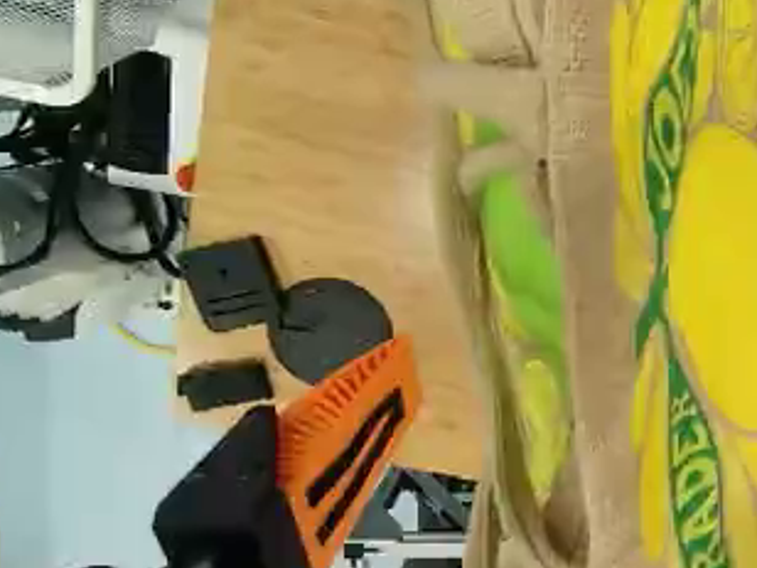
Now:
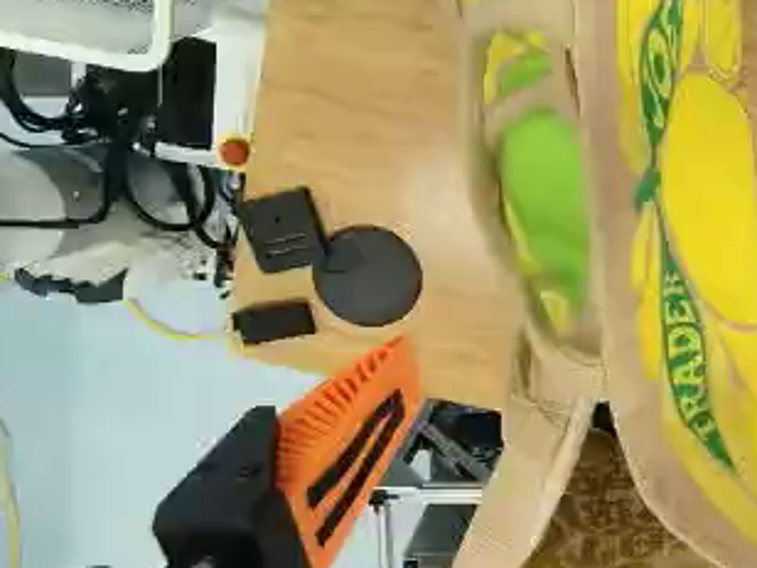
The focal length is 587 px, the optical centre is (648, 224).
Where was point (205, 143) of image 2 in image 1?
[161, 168]
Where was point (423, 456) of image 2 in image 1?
[408, 498]
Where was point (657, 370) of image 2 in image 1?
[663, 533]
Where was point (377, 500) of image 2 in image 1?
[355, 554]
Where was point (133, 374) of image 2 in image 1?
[112, 390]
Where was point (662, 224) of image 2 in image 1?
[669, 338]
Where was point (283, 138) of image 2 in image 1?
[230, 182]
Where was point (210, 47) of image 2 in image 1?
[165, 62]
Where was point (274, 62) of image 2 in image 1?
[217, 96]
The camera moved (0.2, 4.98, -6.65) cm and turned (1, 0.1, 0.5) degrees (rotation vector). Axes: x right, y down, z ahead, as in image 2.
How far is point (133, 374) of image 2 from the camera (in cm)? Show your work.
Match in image 1: (112, 390)
Lens distortion: small
Corrected for the turn = (112, 390) rotated by (-1, -0.1, -0.5) degrees = (109, 406)
Parallax in y = 406 − 374 = 32 px
Pixels from centre = 406 − 224 = 182 px
Depth = (focal length × move down − pixels from centre × move ahead) ÷ parallax = (587 × 4.98 − 182 × (-6.65)) ÷ 32 = (2923.26 − (-1210.3)) ÷ 32 = 4133.56 ÷ 32 = 129.2 cm
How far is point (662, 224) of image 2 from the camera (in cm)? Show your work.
Match in image 1: (669, 338)
Lens distortion: small
Corrected for the turn = (669, 338) rotated by (-1, -0.1, -0.5) degrees = (669, 348)
Parallax in y = 348 − 224 = 124 px
Pixels from centre = 348 − 224 = 124 px
Depth = (focal length × move down − pixels from centre × move ahead) ÷ parallax = (587 × 4.98 − 124 × (-6.65)) ÷ 124 = (2923.26 − (-824.6)) ÷ 124 = 3747.86 ÷ 124 = 30.2 cm
